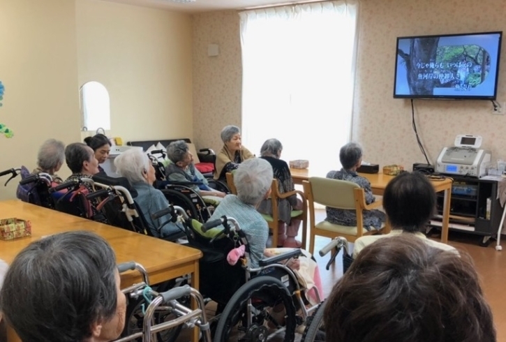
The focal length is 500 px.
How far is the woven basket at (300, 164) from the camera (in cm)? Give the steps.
Opposite edges: (289, 164), (309, 164)
Real size ≈ 19.4 cm
Size in the image = 309 - 289 = 20 px
Distance from the camera = focal length × real size / size in the image = 500 × 19.4 / 20 = 485.0 cm
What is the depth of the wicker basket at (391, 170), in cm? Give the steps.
Opposite edges: (382, 171), (403, 169)
Real size ≈ 18.5 cm
Size in the image = √((403 - 382)² + (171 - 169)²) = 21 px
Distance from the camera = focal length × real size / size in the image = 500 × 18.5 / 21 = 440.5 cm
